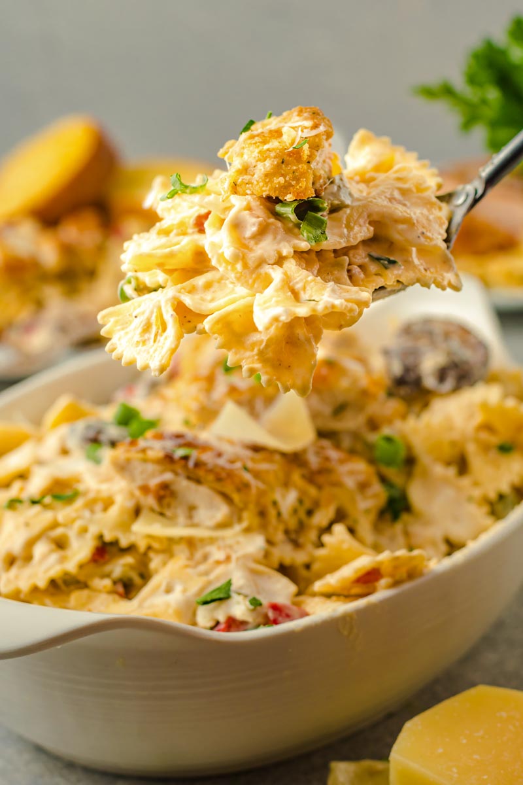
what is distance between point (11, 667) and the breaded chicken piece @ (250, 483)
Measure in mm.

Point (11, 667) and the breaded chicken piece @ (250, 483) sit about 87 millimeters from each other.

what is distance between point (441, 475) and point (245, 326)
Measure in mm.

Point (441, 475) and point (245, 326) sit about 132 millimeters from each other.

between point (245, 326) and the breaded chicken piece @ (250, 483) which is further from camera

Of point (245, 326) and the breaded chicken piece @ (250, 483), the camera is farther from the breaded chicken piece @ (250, 483).

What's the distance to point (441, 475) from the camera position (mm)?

Point (441, 475) appears at a camera distance of 425 millimeters.

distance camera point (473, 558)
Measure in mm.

Point (473, 558) lies at roughly 366 millimeters from the camera.

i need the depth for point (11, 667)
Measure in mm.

Point (11, 667) lies at roughly 342 millimeters from the camera.

